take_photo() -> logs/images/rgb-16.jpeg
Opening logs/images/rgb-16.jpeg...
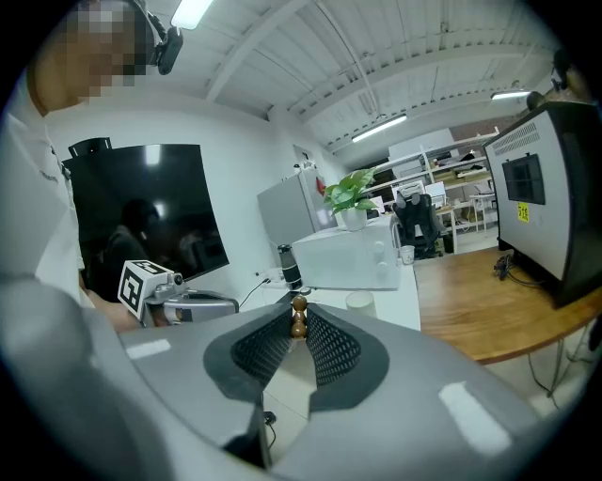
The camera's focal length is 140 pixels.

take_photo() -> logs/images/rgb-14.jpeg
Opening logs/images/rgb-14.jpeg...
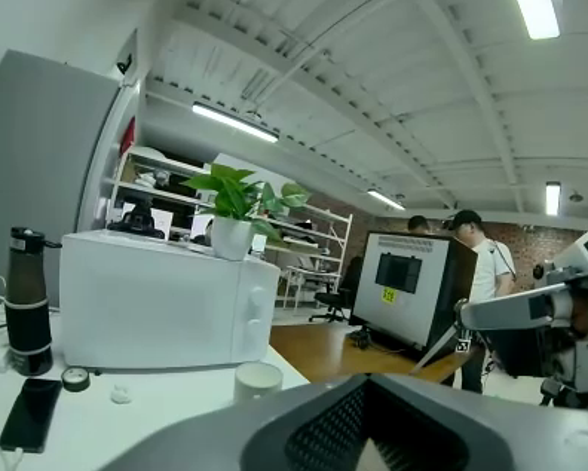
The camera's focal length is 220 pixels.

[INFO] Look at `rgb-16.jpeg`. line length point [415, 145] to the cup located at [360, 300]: 468.3 cm
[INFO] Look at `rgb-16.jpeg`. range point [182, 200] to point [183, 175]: 14.0 cm
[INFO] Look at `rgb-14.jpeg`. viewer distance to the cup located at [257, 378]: 33.5 cm
